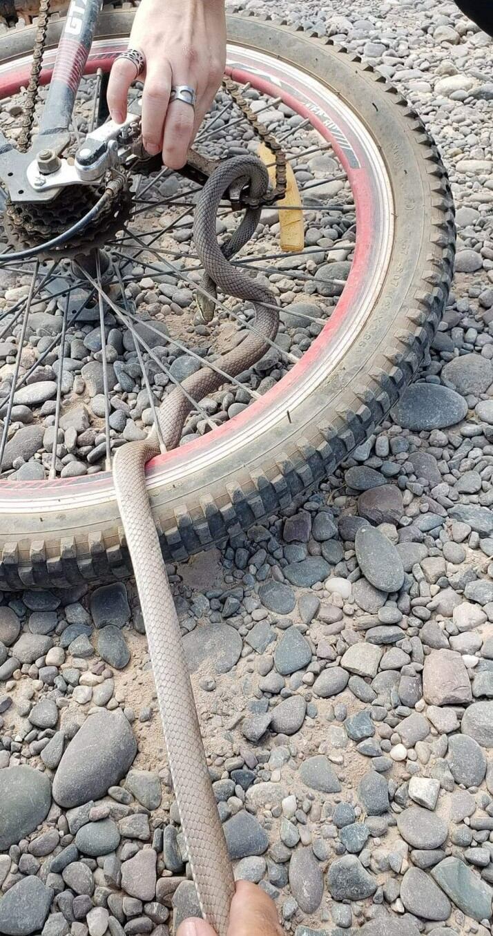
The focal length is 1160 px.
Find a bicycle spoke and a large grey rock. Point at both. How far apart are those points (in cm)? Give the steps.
Bicycle spoke: pixel (103, 363), depth: about 129.4 cm
Large grey rock: pixel (94, 759), depth: about 108.7 cm
Difference in the image plane: about 39.0 cm
Depth difference = 129.4 - 108.7 = 20.7 cm
Straight-line distance = sqrt(difference in the image plane^2 + depth difference^2) = sqrt(39.0^2 + 20.7^2) = 44.2 cm
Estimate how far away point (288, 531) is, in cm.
124.9
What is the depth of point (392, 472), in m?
1.285
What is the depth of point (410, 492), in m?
1.271
